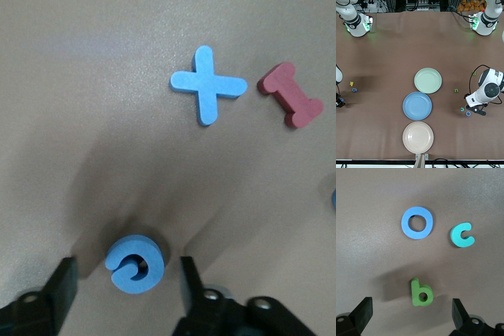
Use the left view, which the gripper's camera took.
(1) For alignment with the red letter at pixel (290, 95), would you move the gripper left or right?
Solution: right
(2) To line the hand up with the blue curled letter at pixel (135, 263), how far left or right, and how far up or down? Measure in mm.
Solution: right by 5, up by 8
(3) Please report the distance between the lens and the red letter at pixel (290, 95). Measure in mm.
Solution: 133
